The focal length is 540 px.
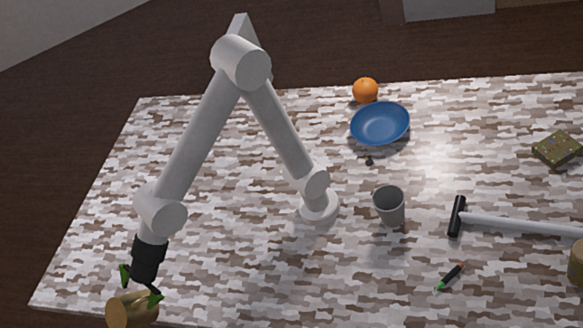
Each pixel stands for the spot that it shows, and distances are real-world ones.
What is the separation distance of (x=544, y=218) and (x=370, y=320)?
0.47 meters

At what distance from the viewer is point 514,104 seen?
59.03 inches

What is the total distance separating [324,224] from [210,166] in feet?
1.53

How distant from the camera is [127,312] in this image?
1.14 metres

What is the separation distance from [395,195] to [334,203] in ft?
0.54

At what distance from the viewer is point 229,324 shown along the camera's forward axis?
51.87 inches

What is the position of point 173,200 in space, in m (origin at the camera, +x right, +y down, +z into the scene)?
(-0.242, 0.074, 1.097)

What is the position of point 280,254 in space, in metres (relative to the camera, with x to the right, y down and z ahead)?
(-0.030, 0.238, 1.407)

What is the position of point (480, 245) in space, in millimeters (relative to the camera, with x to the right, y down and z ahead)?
(445, 191, 1261)

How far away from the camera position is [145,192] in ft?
3.66

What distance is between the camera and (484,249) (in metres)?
1.25

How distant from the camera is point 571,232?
1.19 meters

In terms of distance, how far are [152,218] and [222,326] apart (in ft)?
1.31

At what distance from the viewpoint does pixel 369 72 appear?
275.5cm

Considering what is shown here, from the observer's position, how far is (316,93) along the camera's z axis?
176.9cm

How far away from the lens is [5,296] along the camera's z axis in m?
2.50

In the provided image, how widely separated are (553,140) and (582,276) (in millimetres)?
394
